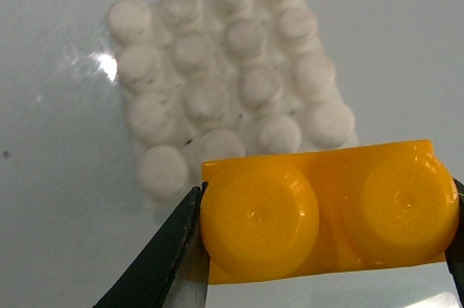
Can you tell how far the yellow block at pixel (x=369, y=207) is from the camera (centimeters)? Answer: 9.1 centimeters
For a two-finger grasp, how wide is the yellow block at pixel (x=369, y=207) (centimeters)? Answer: 2.8 centimeters
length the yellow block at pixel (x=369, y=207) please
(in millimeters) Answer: 55 millimeters
